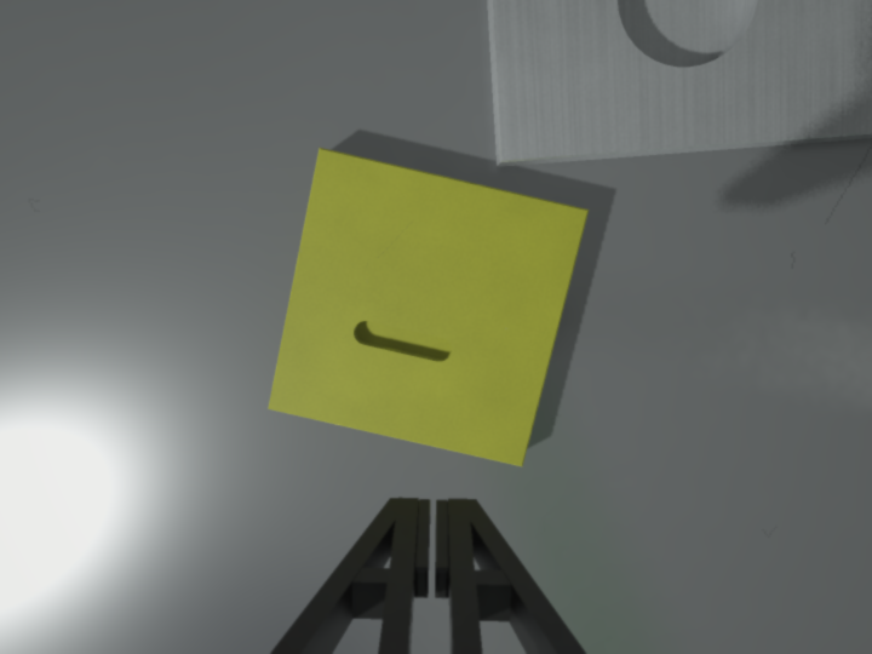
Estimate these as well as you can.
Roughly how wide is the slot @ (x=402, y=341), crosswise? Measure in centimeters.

0.7

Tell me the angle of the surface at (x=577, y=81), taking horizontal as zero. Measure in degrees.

0

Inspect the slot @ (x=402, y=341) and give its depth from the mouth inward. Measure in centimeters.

0.4

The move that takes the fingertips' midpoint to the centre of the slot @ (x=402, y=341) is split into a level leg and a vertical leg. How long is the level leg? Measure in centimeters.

1.7

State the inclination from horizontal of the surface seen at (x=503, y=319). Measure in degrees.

0

